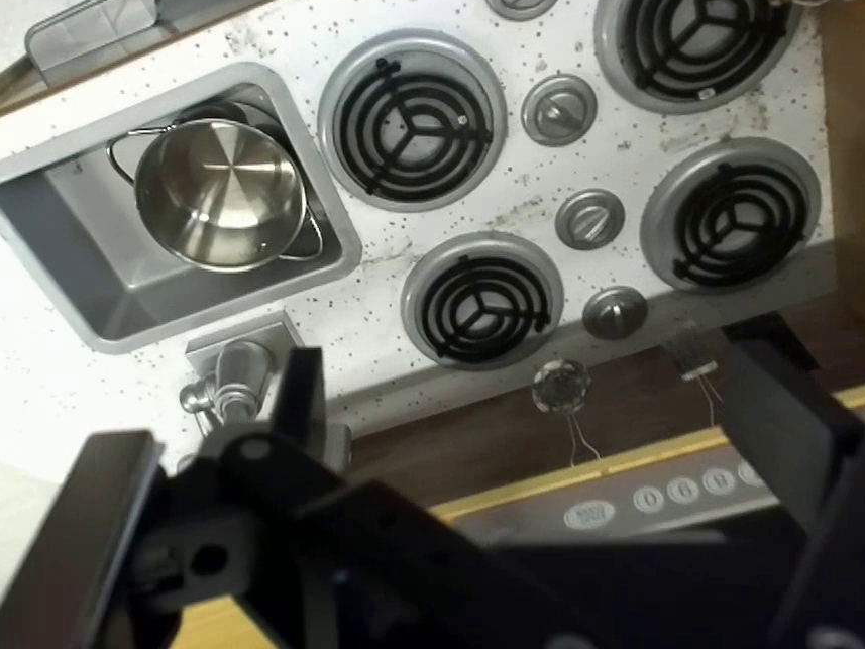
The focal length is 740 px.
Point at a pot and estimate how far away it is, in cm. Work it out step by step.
Pixel: (220, 195)
Opposite edges: (145, 152), (296, 237)
Span in pixels = sqrt((296 - 145)^2 + (237 - 152)^2) = 173 px
Actual span: about 12.7 cm
Depth = focal length * actual span / span in pixels = 740 * 12.7 / 173 = 54.3 cm
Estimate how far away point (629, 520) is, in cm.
34.2
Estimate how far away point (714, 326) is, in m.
0.62
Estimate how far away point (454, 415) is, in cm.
65.6
